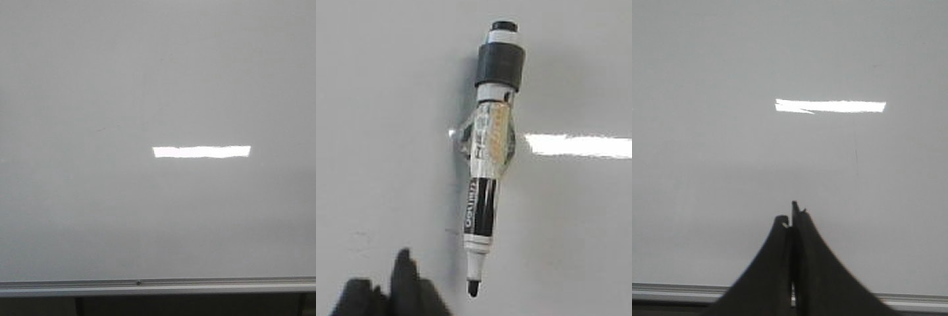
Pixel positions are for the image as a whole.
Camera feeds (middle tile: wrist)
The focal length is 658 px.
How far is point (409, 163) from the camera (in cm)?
35.2
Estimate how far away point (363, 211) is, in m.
0.352
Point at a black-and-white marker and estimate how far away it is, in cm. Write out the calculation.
Location: (488, 156)
Edge pixels: (473, 295), (505, 22)
Apparent size = sqrt((505 - 473)**2 + (295 - 22)**2) = 275 px
Real size ~ 13.9 cm
Depth = focal length * real size / apparent size = 658 * 13.9 / 275 = 33.3 cm
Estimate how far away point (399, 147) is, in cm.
35.3
